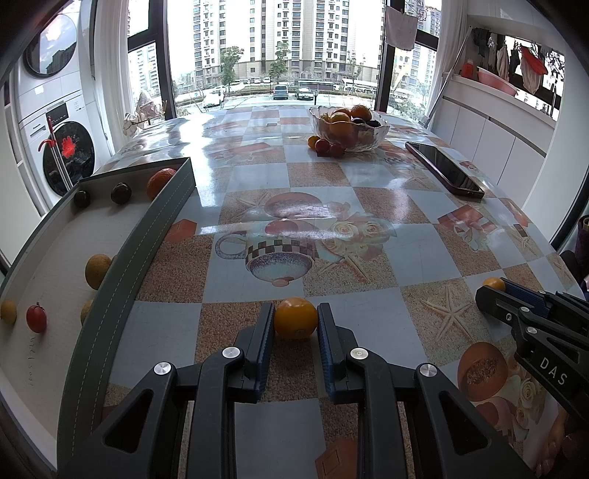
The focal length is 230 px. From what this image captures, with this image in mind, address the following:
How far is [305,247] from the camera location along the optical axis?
16.8 centimetres

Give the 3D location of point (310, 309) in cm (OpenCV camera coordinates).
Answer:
(0.7, 2.8, 10.9)

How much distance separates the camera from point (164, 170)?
0.186m

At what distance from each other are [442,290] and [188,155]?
0.360 metres

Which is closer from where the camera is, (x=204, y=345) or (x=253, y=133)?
(x=204, y=345)

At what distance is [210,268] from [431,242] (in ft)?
0.599

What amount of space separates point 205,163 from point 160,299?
8.27 inches

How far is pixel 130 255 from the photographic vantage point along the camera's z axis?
0.405 feet

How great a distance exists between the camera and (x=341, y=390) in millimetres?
63

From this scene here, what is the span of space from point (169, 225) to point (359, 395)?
0.625 feet

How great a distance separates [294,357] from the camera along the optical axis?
0.112m

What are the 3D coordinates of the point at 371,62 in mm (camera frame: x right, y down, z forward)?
(878, -2221, 1871)

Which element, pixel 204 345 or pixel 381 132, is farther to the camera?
pixel 381 132

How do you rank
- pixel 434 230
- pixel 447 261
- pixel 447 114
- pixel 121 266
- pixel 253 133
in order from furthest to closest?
pixel 447 114, pixel 253 133, pixel 434 230, pixel 447 261, pixel 121 266

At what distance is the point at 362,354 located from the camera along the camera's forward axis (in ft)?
0.245

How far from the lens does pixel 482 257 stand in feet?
0.543

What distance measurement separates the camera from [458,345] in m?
0.111

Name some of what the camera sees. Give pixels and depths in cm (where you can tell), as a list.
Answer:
- small yellow fruit (8, 311)
- cherry tomato (36, 318)
- tangerine (161, 182): 18.2 cm
- tray (122, 265): 11.4 cm
- table (257, 184): 23.1 cm
